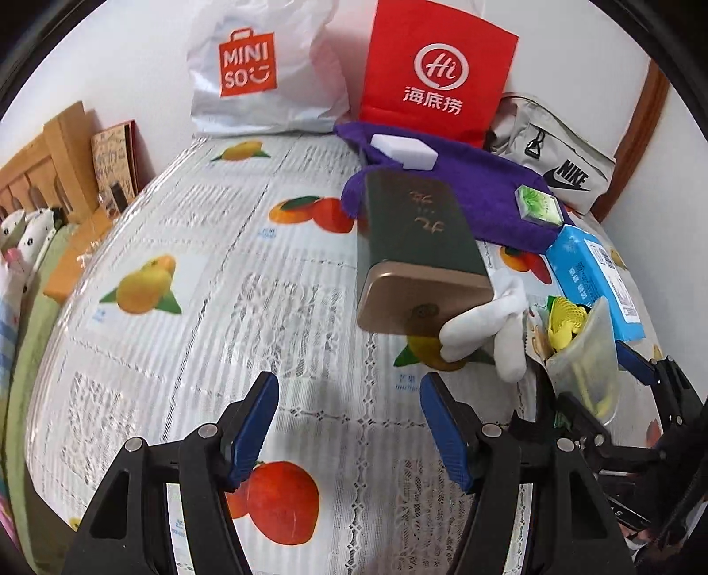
**Question:** distance the spot at (x=407, y=187) and the spot at (x=309, y=333)
In cm, please. Digits only.
**Answer:** 13.2

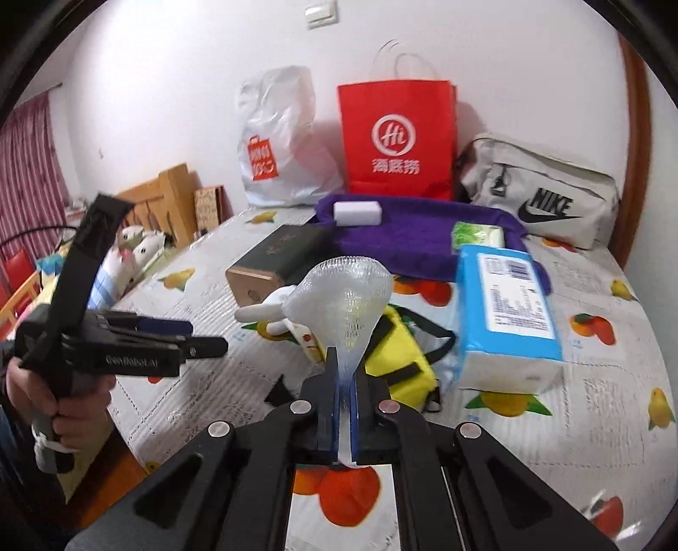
**Question:** distance the spot at (x=373, y=503) and the spot at (x=531, y=411)
In cm, please. Digits only.
**Answer:** 15.2

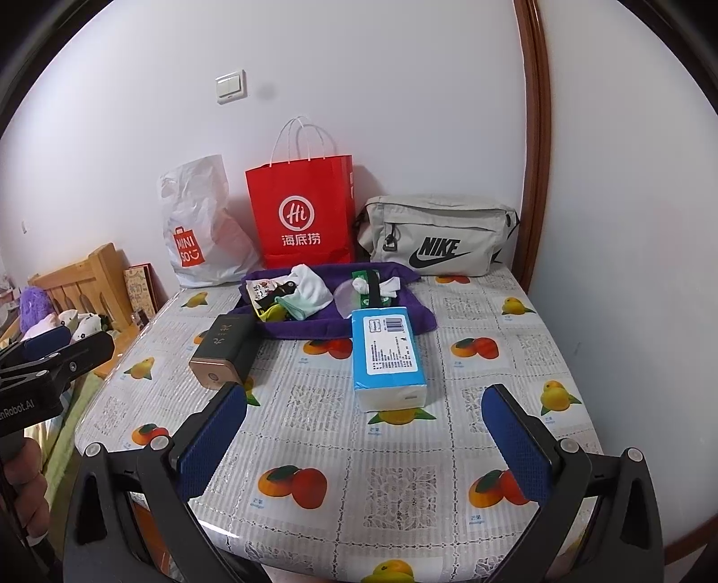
**Question:** distance the spot at (x=186, y=446) and the spot at (x=470, y=156)
In cm, please. Digits only.
**Answer:** 77.1

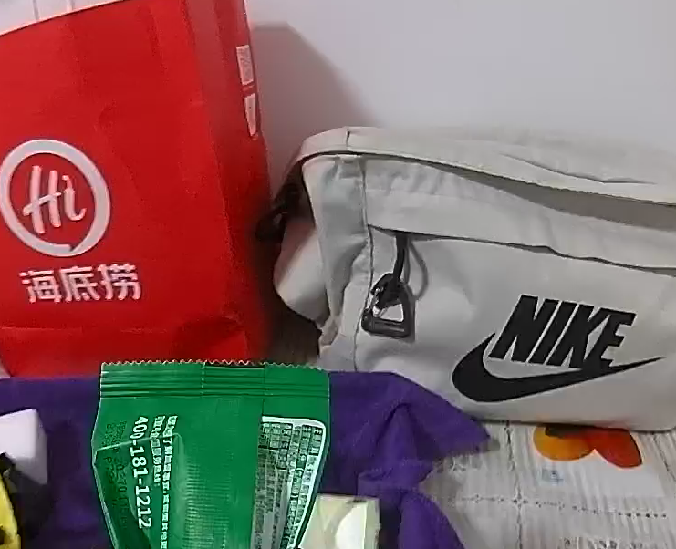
**Question:** distance the spot at (x=406, y=158) and the spot at (x=354, y=222)
In cm, please. Digits only.
**Answer:** 5.3

